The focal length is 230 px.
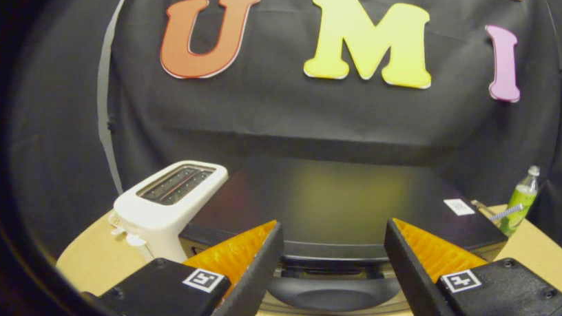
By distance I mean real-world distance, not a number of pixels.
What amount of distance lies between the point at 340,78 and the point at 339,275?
1.615 ft

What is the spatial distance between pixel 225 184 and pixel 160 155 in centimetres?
47.6

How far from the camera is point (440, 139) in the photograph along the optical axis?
488 millimetres

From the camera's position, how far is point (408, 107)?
0.486 m

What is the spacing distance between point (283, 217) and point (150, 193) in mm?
219

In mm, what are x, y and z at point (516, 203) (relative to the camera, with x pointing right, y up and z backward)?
(472, -127, -265)

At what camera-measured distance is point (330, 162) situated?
0.360 meters

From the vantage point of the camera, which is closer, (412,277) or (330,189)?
(412,277)

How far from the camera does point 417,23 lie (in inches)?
17.26

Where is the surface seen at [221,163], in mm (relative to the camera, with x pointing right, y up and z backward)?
(-163, -18, -599)

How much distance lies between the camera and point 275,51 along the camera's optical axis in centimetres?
51.5

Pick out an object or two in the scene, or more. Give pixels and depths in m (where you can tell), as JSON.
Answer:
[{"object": "green bottle", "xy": [518, 197], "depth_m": 0.260}, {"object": "white slot toaster", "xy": [163, 211], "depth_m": 0.254}, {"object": "table", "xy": [546, 259]}, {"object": "black toaster oven", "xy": [339, 204], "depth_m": 0.236}]

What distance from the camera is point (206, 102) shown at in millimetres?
565

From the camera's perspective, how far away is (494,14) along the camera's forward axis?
34.0 cm

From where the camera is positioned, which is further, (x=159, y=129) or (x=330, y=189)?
(x=159, y=129)

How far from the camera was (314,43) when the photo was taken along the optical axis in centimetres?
49.9

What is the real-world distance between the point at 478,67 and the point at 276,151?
25.59 inches

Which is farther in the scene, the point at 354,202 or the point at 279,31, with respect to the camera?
the point at 279,31
